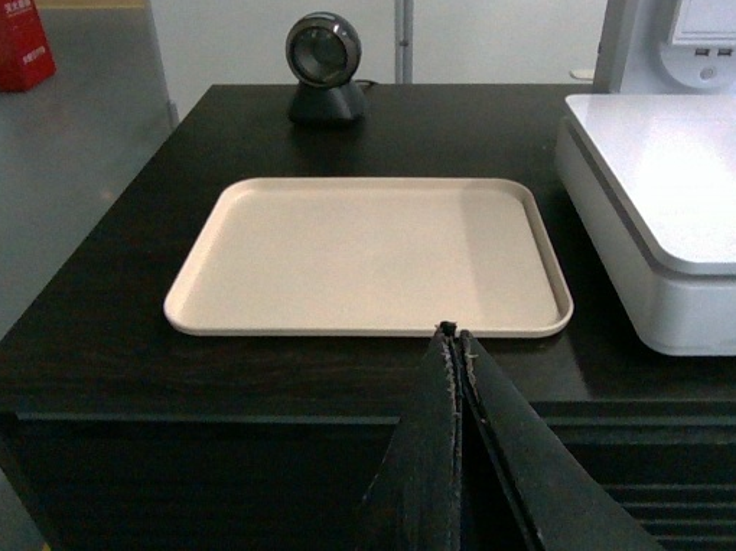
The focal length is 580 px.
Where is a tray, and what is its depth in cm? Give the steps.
Location: (293, 256)
Opposite edges: (188, 255), (555, 258)
Span in pixels = sqrt((555 - 188)**2 + (258 - 255)**2) = 367 px
True span ~ 30.1 cm
Depth = focal length * true span / span in pixels = 580 * 30.1 / 367 = 47.6 cm
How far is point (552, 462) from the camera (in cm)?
7.0
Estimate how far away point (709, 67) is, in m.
0.62
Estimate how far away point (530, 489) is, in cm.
6.6
